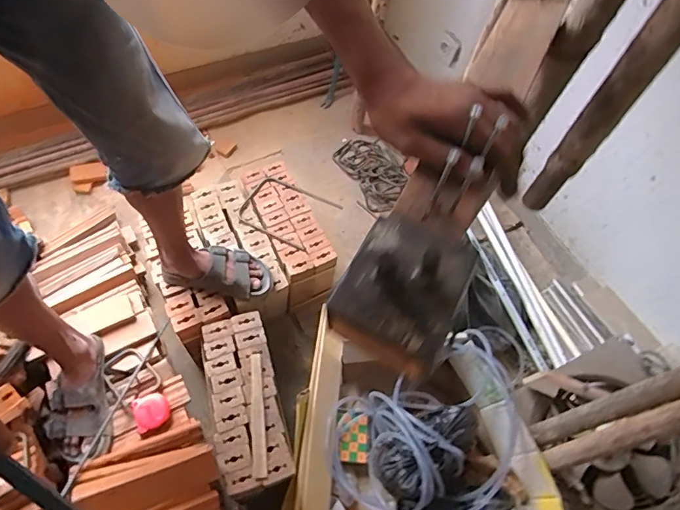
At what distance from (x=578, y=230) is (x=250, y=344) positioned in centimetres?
95.8

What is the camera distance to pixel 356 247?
56.64 inches

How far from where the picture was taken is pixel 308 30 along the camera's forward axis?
1.667 metres

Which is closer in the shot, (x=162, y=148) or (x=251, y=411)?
(x=162, y=148)

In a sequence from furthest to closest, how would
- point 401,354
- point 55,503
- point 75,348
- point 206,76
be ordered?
1. point 206,76
2. point 75,348
3. point 55,503
4. point 401,354

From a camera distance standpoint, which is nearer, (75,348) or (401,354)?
(401,354)

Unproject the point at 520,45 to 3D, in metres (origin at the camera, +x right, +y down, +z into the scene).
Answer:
(0.176, -0.207, 0.455)

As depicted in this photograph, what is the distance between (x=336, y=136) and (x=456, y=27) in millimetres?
519

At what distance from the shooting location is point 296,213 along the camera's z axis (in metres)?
1.199

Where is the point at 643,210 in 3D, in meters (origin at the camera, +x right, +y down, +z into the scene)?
(0.742, -0.113, 1.179)

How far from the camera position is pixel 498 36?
1.536 ft

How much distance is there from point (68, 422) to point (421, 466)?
706 mm

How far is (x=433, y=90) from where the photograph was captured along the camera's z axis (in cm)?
37.9

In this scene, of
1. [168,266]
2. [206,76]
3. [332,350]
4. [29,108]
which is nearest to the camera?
[168,266]

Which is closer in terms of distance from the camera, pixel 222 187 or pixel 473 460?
pixel 473 460

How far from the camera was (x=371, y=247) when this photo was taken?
0.347 metres

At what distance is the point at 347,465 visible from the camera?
111.9 cm

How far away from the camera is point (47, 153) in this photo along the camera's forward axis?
55.83 inches

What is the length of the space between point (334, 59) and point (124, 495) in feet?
4.827

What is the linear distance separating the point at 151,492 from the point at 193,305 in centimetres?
38.3

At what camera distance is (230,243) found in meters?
1.149

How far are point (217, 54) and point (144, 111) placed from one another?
1195 millimetres

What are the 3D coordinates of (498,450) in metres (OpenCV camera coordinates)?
(0.338, 0.419, 1.055)
